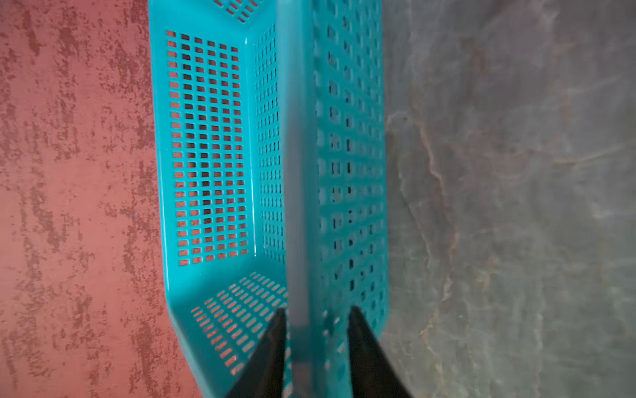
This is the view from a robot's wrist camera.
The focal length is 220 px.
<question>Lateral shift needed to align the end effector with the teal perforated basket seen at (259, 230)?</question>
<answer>0.063 m left, approximately.</answer>
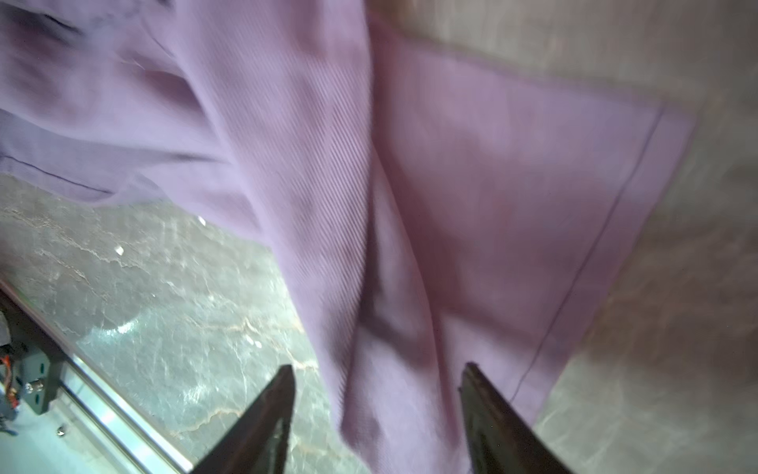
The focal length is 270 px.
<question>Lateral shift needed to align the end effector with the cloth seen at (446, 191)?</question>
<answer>0.037 m right, approximately.</answer>
